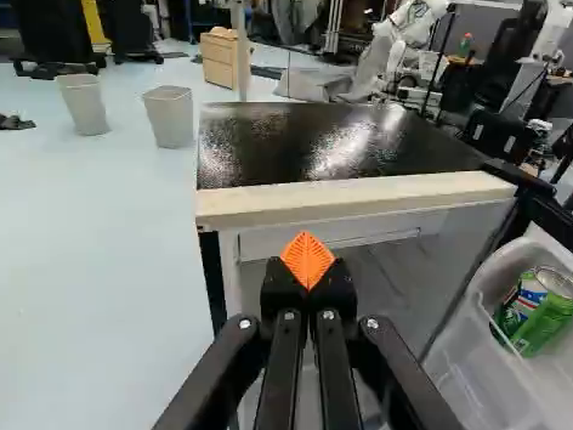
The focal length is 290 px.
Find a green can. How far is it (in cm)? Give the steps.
Pixel: (544, 304)
Edge pixels: (508, 336), (569, 275)
Span in pixels = √((569 - 508)² + (336 - 275)²) = 86 px
Real span ≈ 10.7 cm
Depth = focal length · real span / span in pixels = 290 · 10.7 / 86 = 36.1 cm
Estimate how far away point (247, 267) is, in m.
0.41
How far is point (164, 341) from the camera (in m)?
0.91
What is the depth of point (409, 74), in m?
2.38
